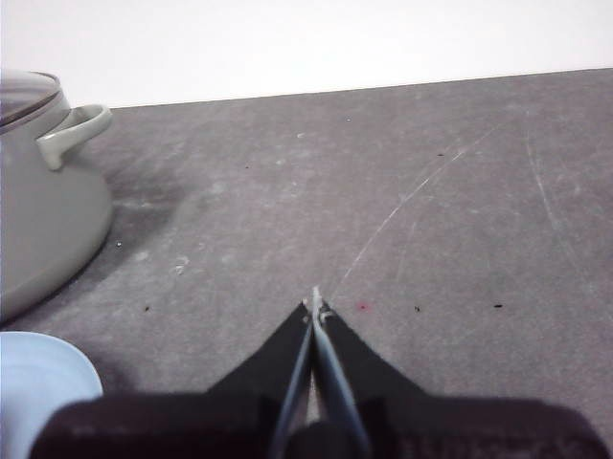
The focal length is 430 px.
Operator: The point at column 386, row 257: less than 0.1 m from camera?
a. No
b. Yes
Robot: a. No
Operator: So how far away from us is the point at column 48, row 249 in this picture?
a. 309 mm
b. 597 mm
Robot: a. 309 mm
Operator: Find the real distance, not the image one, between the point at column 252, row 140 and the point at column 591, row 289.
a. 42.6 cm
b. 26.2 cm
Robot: a. 42.6 cm
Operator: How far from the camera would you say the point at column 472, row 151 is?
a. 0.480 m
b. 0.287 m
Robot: a. 0.480 m
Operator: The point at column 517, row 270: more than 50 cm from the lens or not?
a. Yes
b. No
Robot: b. No
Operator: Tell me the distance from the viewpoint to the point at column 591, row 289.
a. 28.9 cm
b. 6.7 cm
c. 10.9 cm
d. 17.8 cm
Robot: a. 28.9 cm
